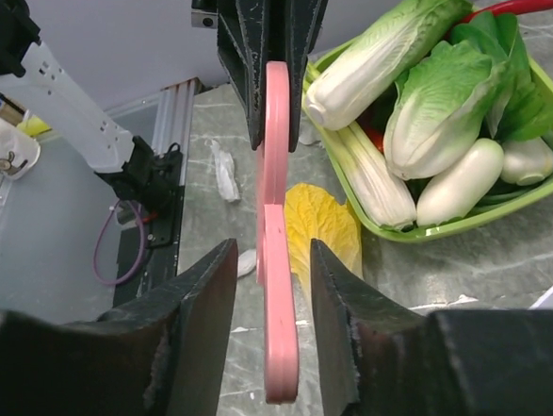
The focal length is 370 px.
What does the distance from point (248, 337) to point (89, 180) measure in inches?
20.48

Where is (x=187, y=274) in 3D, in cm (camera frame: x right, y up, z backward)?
(-2.6, -1.9, -10.8)

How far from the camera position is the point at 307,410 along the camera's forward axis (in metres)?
0.45

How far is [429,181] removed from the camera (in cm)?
45.3

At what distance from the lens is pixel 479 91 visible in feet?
1.26

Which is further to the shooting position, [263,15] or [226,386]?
[226,386]

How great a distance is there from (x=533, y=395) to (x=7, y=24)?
49.9 cm

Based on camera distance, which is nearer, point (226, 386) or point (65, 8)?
point (226, 386)

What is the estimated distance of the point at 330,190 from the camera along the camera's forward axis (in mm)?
578

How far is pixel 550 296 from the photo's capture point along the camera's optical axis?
0.576 feet

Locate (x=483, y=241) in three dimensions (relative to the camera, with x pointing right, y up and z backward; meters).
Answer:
(0.264, -0.043, -0.463)

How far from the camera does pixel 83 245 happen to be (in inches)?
28.42

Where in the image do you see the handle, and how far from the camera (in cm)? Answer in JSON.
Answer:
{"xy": [279, 308], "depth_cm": 10.9}

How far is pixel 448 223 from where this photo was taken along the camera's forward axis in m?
0.42

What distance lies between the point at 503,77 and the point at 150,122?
678 mm

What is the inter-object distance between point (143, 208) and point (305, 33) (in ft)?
1.87

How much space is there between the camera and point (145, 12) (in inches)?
27.01

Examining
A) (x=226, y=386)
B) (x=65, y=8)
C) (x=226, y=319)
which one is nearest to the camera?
(x=226, y=319)
